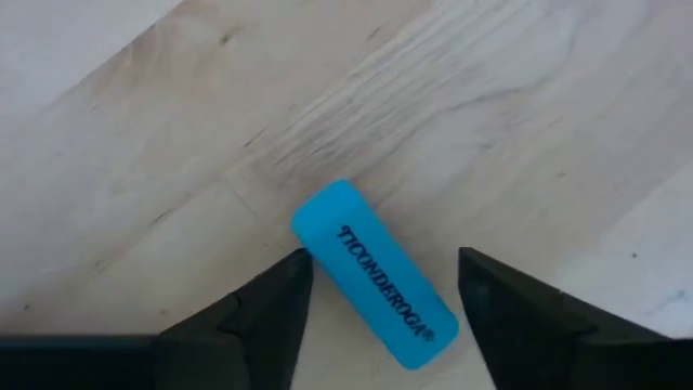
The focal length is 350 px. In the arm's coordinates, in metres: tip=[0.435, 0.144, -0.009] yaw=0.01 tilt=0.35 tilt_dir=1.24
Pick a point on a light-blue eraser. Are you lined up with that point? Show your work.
Light-blue eraser: at (373, 291)
Where the gripper would land: (381, 259)
Gap right in the picture: about -0.007 m
Gap up in the picture: about -0.004 m
Picture right, in the arm's axes = (cos(yaw), sin(yaw)) = (cos(0.01), sin(0.01)) = (1.000, 0.010)
Picture up, in the arm's axes = (-sin(yaw), cos(yaw)) = (-0.010, 1.000)
Move = gap right * picture right + gap up * picture up = -0.007 * (1.000, 0.010) + (-0.004) * (-0.010, 1.000) = (-0.007, -0.004) m
New position = tip + move = (0.435, 0.144) + (-0.007, -0.004) = (0.428, 0.140) m
Distance to move = sqrt((-0.007)^2 + (-0.004)^2) = 0.008 m
Lined up (within 0.02 m)? 0.008 < 0.02, so yes
